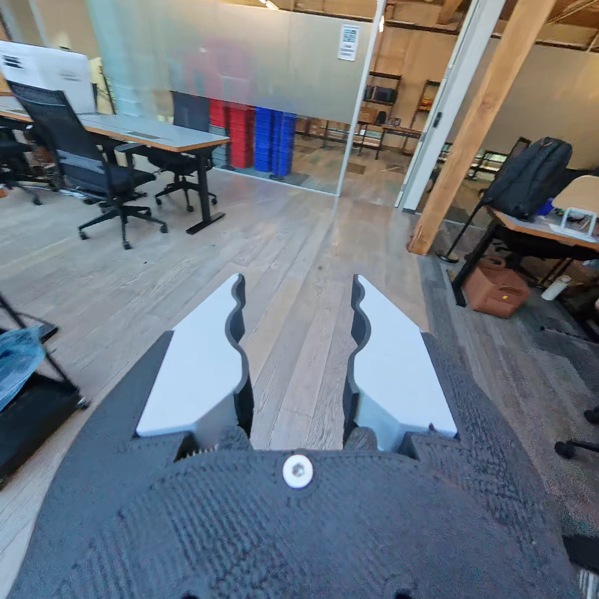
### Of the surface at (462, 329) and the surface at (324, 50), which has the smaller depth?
the surface at (462, 329)

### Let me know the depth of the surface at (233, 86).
approx. 3.46 meters

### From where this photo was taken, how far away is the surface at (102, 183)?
approx. 1.83 meters

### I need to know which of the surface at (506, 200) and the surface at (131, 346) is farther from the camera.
the surface at (506, 200)

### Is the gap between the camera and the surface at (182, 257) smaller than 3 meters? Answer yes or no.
yes

